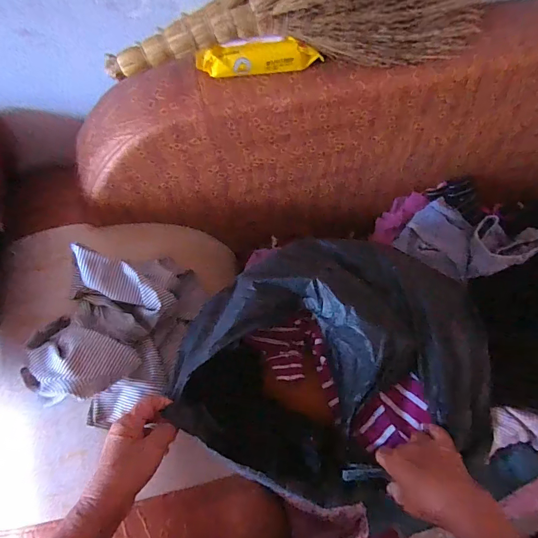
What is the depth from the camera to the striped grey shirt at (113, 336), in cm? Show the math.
Opposite edges: (160, 259), (88, 425)
Physical span across the view ≈ 27.0 cm
Span in the image = √((160 - 88)² + (425 - 259)²) = 181 px
Focal length ≈ 380 px
Distance from the camera = focal length × physical span / span in the image = 380 × 27.0 / 181 = 56.7 cm
